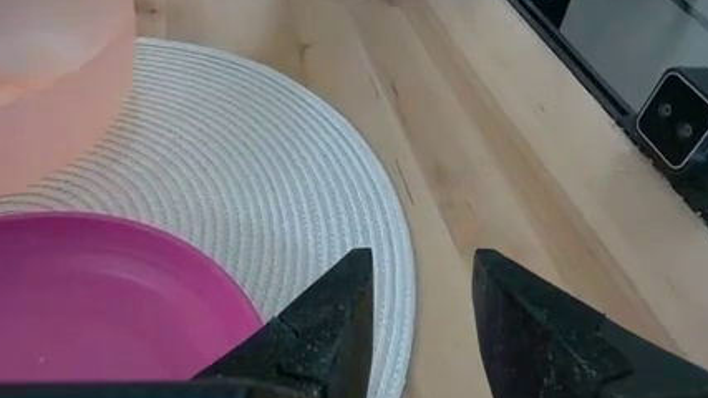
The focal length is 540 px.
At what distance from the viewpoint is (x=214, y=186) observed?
0.916 feet

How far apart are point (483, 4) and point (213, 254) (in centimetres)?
31.4

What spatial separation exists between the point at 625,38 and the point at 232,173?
210.2cm

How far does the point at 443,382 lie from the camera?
0.711 feet

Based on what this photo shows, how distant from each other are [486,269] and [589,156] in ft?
0.822

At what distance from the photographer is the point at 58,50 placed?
1.074 ft

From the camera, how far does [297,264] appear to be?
0.819ft

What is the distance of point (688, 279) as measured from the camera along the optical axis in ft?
0.843

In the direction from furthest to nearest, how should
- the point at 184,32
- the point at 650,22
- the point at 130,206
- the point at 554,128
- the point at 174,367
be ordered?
the point at 650,22
the point at 184,32
the point at 554,128
the point at 130,206
the point at 174,367

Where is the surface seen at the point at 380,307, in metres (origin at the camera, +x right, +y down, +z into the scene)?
(0.012, 0.047, 0.237)

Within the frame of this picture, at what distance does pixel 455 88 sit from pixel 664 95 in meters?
0.124

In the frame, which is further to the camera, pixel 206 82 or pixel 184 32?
pixel 184 32

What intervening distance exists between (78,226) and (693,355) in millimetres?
269

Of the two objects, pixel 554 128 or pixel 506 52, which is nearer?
pixel 554 128

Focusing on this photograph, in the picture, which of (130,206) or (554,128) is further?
(554,128)

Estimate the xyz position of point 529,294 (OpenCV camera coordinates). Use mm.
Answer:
(27, 15, 82)

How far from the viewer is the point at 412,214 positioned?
0.276 meters

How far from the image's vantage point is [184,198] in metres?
0.273

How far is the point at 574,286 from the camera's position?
0.251 m

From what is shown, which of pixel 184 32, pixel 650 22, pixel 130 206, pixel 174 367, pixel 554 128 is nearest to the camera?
pixel 174 367

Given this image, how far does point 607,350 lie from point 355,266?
4.5 centimetres

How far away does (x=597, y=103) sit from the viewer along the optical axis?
0.350 meters

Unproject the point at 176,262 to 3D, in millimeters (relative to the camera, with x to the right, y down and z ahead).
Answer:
(-72, 26, 222)
